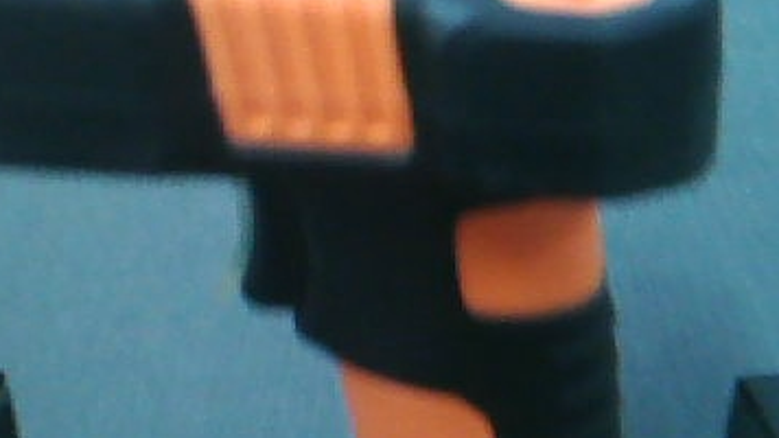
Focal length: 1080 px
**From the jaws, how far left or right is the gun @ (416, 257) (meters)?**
right by 0.007 m

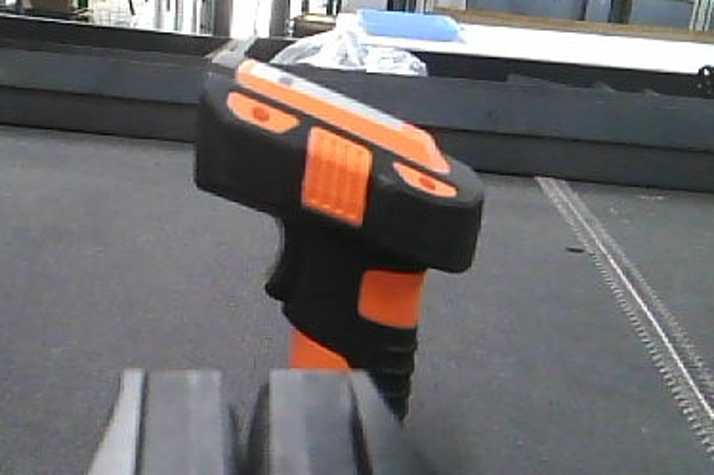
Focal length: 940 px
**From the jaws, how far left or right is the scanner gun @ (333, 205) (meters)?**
right by 0.030 m

